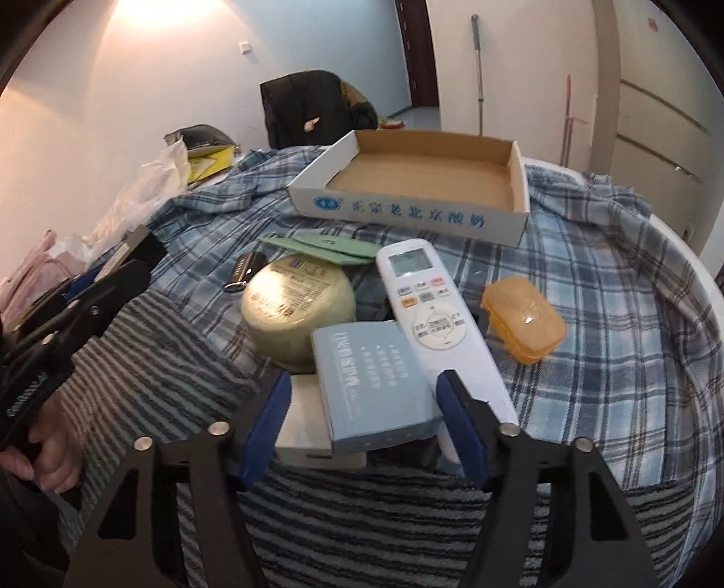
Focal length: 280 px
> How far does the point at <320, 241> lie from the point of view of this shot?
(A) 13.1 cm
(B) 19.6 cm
(B)
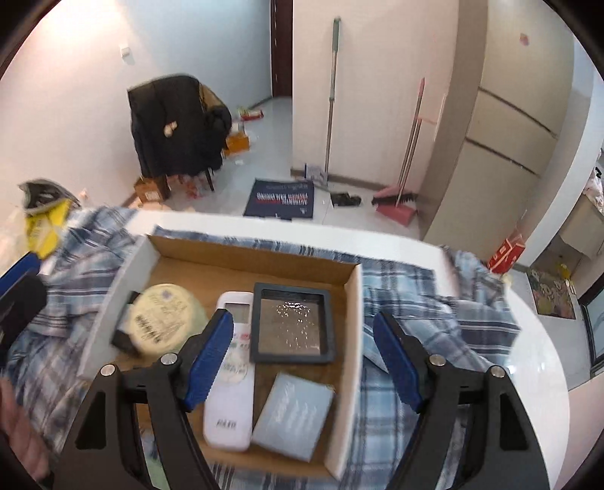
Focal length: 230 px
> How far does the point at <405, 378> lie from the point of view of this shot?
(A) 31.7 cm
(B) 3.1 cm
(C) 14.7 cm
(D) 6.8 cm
(D)
